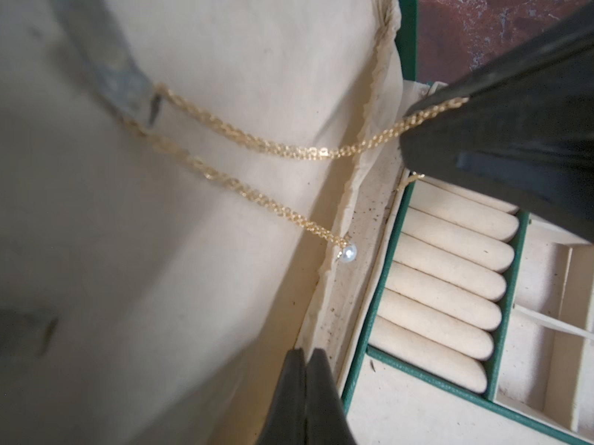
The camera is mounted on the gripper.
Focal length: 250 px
From the viewpoint of this photo, the point at (528,270) is 14.2 centimeters away.
From the viewpoint of this photo, the point at (516,370) is 13.4 centimeters away.
From the viewpoint of this photo, the point at (477,345) is 13.1 centimeters away.
From the viewpoint of this photo, the point at (567,427) is 11.9 centimeters away.
From the viewpoint of this photo, the point at (310,415) is 6.4 centimeters away.
From the viewpoint of this photo, the point at (402,421) is 13.4 centimeters away.
